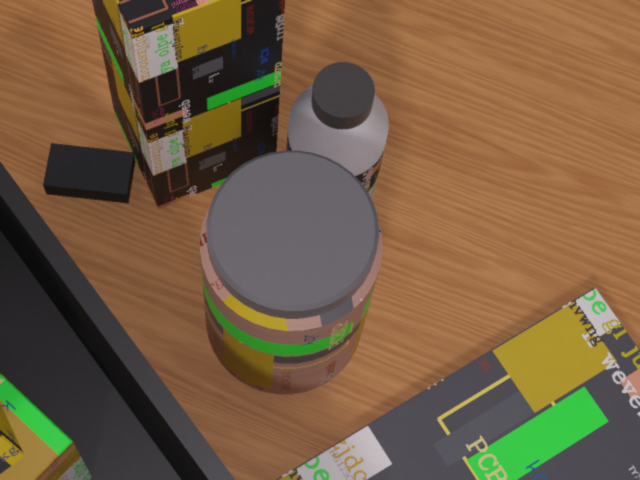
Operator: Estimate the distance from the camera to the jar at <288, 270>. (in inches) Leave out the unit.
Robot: 23.1
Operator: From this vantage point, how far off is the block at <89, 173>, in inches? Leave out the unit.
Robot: 28.9
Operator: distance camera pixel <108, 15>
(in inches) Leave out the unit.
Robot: 24.1
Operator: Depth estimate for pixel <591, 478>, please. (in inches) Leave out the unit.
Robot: 27.0
